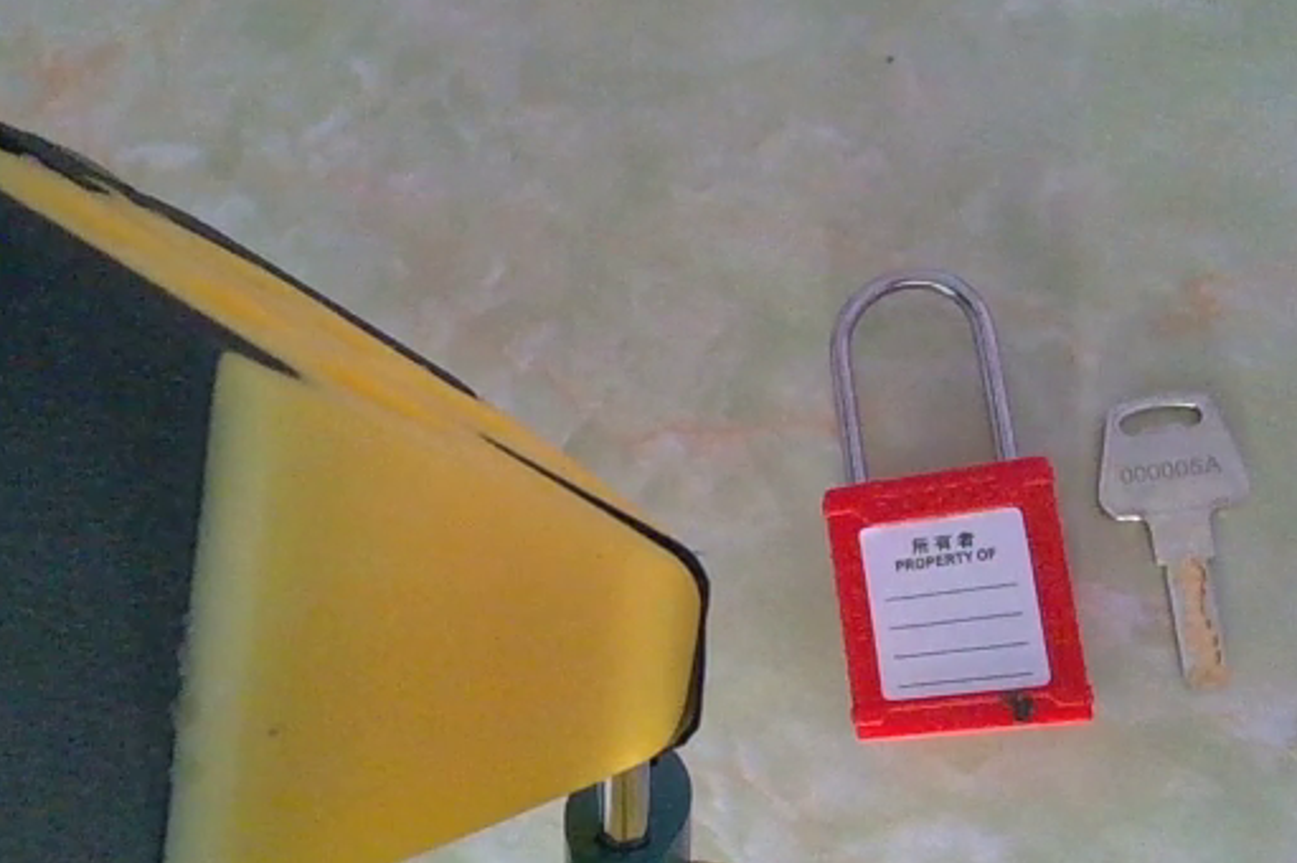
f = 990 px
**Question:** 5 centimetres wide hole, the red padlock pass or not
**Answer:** yes

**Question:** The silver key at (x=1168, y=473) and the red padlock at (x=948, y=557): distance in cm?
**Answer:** 4.6 centimetres

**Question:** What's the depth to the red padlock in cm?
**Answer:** 16.9 centimetres

